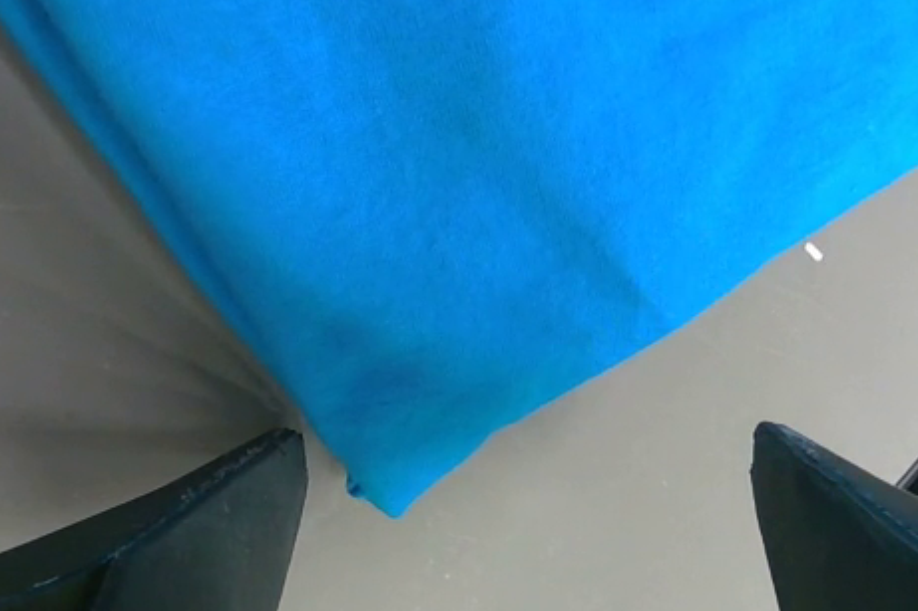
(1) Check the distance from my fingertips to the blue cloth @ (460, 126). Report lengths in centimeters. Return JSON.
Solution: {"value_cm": 6.2}
